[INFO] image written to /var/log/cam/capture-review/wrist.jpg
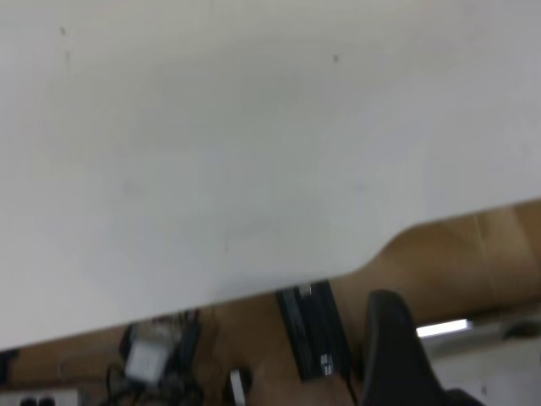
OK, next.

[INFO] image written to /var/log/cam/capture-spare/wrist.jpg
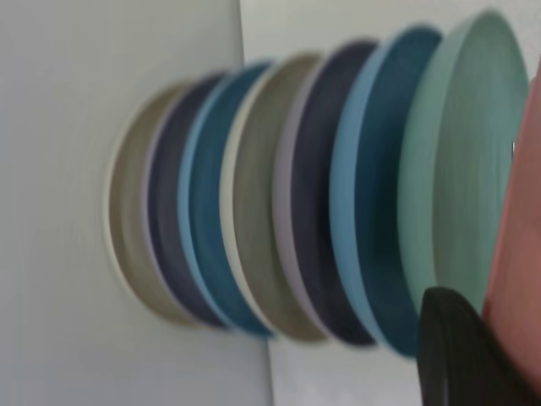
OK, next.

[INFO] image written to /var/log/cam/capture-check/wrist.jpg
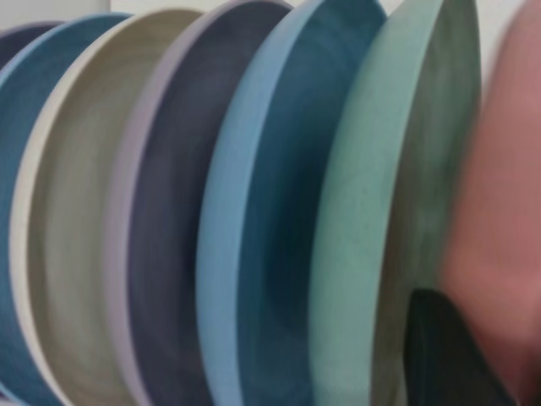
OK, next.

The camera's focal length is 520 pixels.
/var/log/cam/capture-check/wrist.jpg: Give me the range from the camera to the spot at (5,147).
21.3 cm
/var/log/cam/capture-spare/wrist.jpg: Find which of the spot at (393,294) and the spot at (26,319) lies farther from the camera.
the spot at (26,319)
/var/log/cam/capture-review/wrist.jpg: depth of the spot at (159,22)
41.2 cm
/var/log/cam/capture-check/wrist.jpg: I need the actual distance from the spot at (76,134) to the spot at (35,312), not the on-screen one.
6.8 cm
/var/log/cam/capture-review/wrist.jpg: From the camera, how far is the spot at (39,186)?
40.6 cm
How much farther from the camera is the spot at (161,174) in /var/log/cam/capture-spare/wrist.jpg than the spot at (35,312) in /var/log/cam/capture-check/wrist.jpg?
16.7 cm
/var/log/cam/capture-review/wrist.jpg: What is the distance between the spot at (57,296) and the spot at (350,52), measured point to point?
29.3 cm
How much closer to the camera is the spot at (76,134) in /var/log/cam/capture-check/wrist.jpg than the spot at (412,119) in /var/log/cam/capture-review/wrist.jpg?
19.8 cm
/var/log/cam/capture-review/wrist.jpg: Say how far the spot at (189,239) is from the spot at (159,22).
17.3 cm
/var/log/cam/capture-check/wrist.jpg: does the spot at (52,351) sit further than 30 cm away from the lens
nope
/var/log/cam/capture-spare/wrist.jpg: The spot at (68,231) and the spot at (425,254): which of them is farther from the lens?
the spot at (68,231)
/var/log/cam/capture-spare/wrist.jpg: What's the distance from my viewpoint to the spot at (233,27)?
52.0 cm
